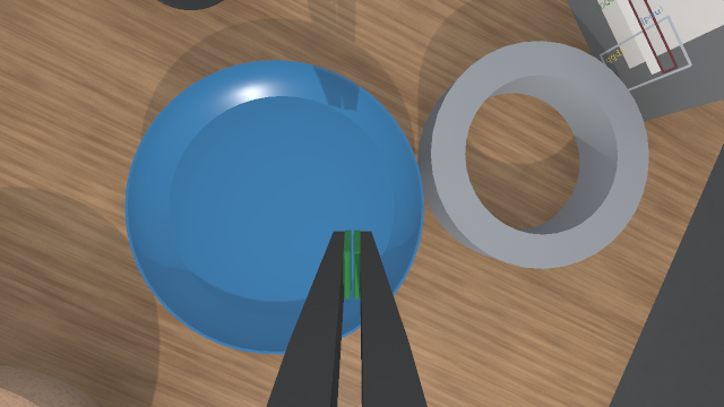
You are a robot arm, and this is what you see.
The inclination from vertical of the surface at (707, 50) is 0°.
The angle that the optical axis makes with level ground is 86°.
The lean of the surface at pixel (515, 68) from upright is 90°.
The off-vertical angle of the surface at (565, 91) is 0°.
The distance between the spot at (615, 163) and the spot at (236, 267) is 0.19 m.
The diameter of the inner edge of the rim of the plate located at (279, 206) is 0.13 m.
